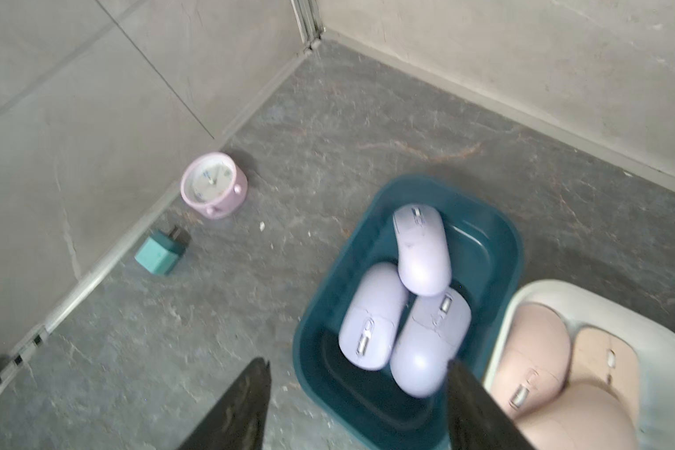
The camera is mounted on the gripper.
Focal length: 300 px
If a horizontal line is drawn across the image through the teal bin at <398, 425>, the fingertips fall above it.
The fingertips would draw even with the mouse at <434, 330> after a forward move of 15.3 centimeters.
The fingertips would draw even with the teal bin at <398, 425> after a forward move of 11.3 centimeters.
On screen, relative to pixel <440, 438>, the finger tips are higher.
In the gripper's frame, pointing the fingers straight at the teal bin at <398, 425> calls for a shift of 3.7 centimeters right and 23.3 centimeters down.
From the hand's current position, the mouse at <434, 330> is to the right.
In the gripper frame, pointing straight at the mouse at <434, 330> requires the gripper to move down.
